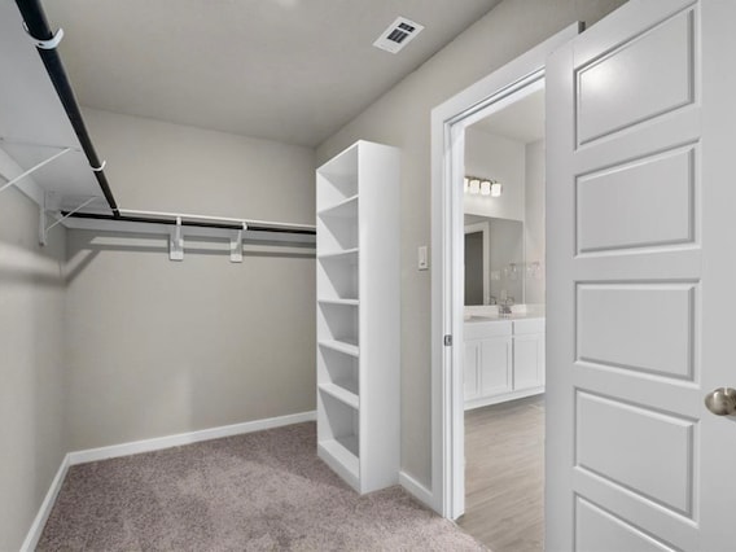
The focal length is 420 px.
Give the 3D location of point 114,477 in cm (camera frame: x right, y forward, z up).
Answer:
(-155, 258, -123)

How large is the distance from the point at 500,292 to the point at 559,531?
2.96 meters

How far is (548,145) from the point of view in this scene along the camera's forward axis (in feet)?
4.93

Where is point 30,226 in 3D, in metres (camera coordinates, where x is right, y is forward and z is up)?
(-1.54, 1.93, 0.23)

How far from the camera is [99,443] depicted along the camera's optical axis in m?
2.86

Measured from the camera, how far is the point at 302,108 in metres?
2.87

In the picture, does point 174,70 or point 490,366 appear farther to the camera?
point 490,366

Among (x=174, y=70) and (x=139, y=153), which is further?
(x=139, y=153)

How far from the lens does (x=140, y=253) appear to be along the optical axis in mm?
3009

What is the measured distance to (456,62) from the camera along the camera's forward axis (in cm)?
208

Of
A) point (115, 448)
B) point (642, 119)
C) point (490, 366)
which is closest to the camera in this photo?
point (642, 119)

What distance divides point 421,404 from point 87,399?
7.37 feet

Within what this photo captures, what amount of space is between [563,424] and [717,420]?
475mm

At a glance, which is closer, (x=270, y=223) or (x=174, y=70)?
(x=174, y=70)

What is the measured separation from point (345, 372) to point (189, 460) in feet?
3.87

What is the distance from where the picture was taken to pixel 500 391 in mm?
3736

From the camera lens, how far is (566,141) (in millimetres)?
1433

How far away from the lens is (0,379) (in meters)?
1.53

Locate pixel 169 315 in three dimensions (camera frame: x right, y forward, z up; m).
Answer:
(-1.46, 3.09, -0.29)

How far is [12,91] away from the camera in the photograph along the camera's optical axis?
3.70 feet

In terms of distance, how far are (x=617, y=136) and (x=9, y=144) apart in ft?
6.64

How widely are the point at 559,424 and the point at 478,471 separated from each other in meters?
1.40

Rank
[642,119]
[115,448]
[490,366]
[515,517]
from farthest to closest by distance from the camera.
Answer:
1. [490,366]
2. [115,448]
3. [515,517]
4. [642,119]
